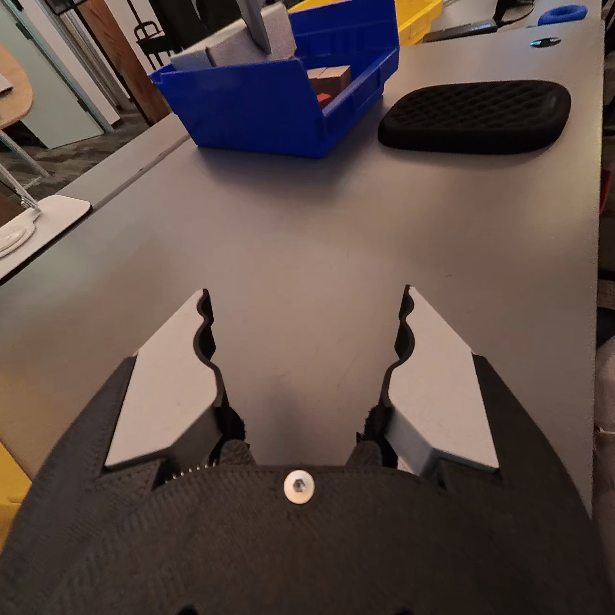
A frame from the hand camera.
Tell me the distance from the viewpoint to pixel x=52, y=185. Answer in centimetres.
Maybe 266.7 cm.
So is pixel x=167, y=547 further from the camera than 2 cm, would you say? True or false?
True
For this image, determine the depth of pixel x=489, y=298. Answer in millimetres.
That's 179 mm.
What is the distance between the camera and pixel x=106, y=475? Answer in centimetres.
The camera is 5.6 cm from pixel x=106, y=475.
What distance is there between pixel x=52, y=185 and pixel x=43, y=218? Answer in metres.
It comes to 3.347 m.
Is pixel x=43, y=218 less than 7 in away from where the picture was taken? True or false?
False
